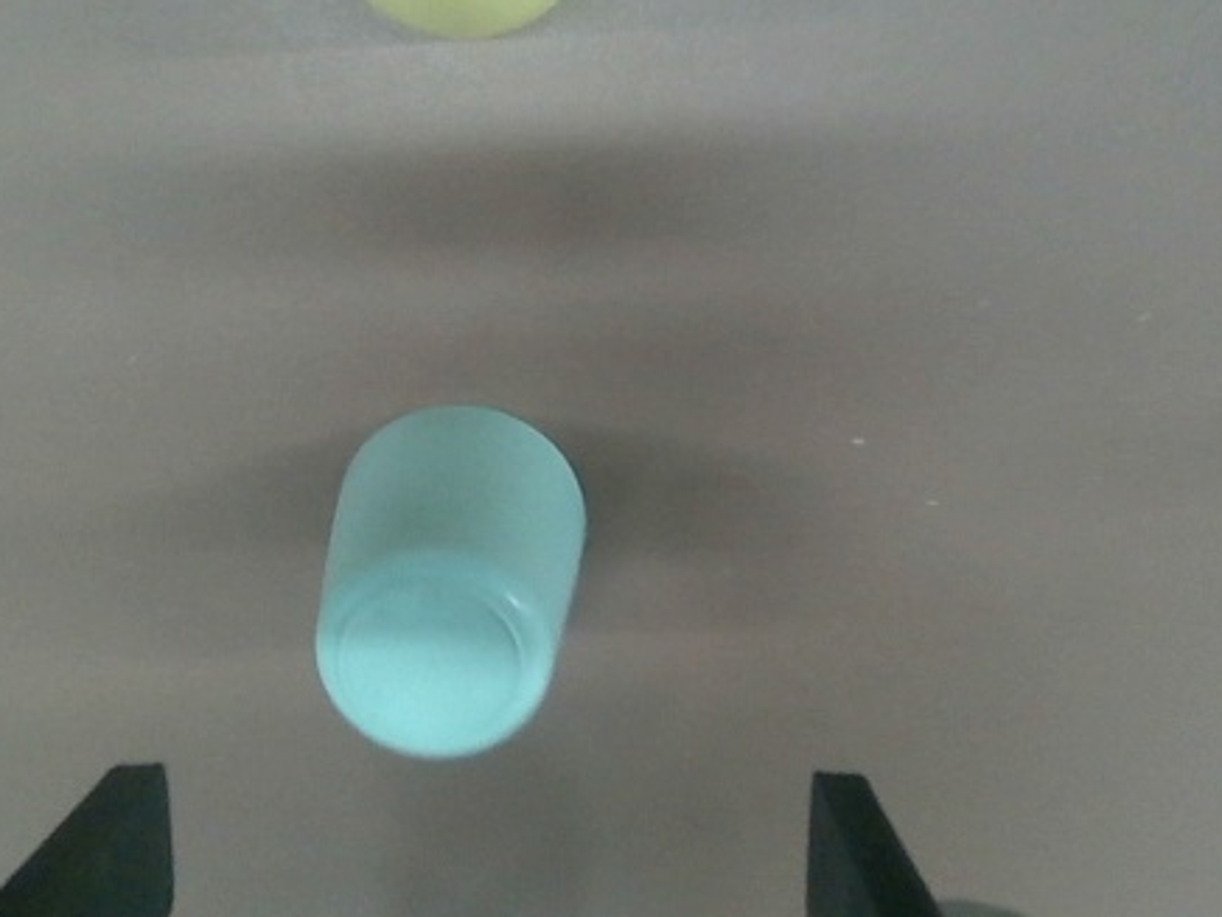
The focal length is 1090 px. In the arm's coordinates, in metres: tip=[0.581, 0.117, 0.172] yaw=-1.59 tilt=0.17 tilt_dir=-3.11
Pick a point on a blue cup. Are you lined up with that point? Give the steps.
Blue cup: at (458, 537)
Spot straight below the gripper: (522, 498)
Gap right in the picture ≈ -0.015 m
Gap up in the picture ≈ 0.000 m
Picture right, in the arm's axes = (cos(yaw), sin(yaw)) = (cos(-1.59), sin(-1.59)) = (-0.019, -1.000)
Picture up, in the arm's axes = (-sin(yaw), cos(yaw)) = (1.000, -0.019)
Move = gap right × picture right + gap up × picture up = -0.015 × (-0.019, -1.000) + 0.000 × (1.000, -0.019) = (0.000, 0.015) m
New position = tip + move = (0.581, 0.117) + (0.000, 0.015) = (0.581, 0.132) m
Distance to move = √(0.000² + 0.015²) = 0.015 m
Lined up (within 0.02 m)? 0.015 < 0.02, so yes
